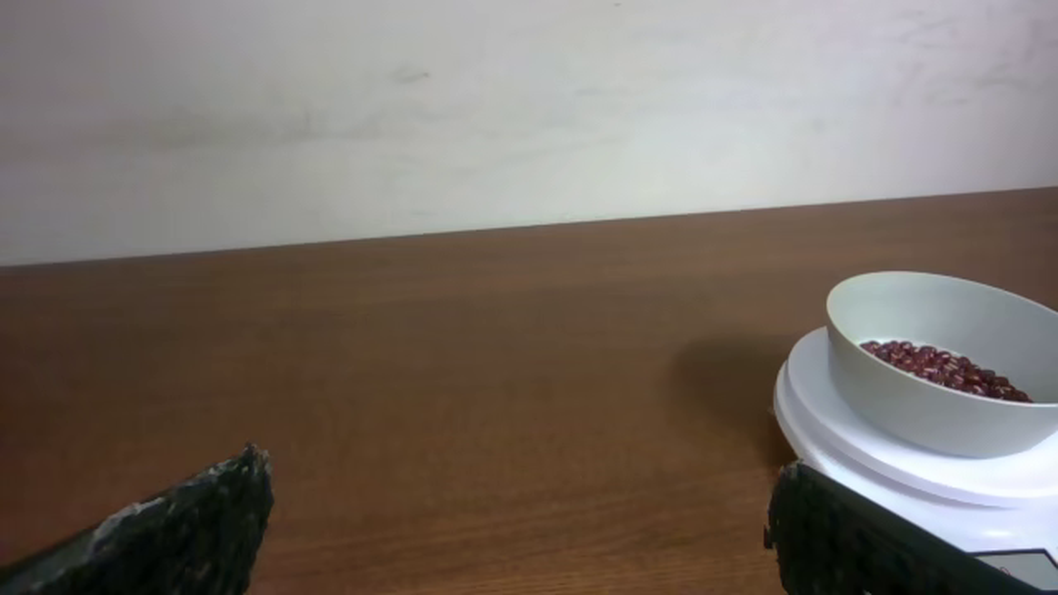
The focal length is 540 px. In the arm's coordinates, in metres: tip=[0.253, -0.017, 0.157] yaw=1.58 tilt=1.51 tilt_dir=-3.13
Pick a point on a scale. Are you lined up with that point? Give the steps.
Scale: pixel (979, 501)
Going straight down, the gripper lands: below the picture
Gap right in the picture ~ 0.206 m
Gap up in the picture ~ 0.104 m
Picture right, in the arm's axes = (cos(yaw), sin(yaw)) = (cos(1.58), sin(1.58)) = (-0.009, 1.000)
Picture up, in the arm's axes = (-sin(yaw), cos(yaw)) = (-1.000, -0.009)
Move = gap right * picture right + gap up * picture up = 0.206 * (-0.009, 1.000) + 0.104 * (-1.000, -0.009) = (-0.106, 0.205) m
New position = tip + move = (0.253, -0.017) + (-0.106, 0.205) = (0.147, 0.188) m
Distance to move = sqrt((-0.106)**2 + 0.205**2) = 0.231 m
Lined up (within 0.02 m)? 0.231 >= 0.02, so no
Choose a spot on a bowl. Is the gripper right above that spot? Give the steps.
Bowl: pixel (938, 311)
Going straight down, the gripper lands: below the picture
Gap right in the picture ~ 0.243 m
Gap up in the picture ~ 0.209 m
Picture right, in the arm's axes = (cos(yaw), sin(yaw)) = (cos(1.58), sin(1.58)) = (-0.009, 1.000)
Picture up, in the arm's axes = (-sin(yaw), cos(yaw)) = (-1.000, -0.009)
Move = gap right * picture right + gap up * picture up = 0.243 * (-0.009, 1.000) + 0.209 * (-1.000, -0.009) = (-0.211, 0.241) m
New position = tip + move = (0.253, -0.017) + (-0.211, 0.241) = (0.042, 0.224) m
Distance to move = sqrt((-0.211)**2 + 0.241**2) = 0.320 m
Lined up (within 0.02 m)? 0.320 >= 0.02, so no
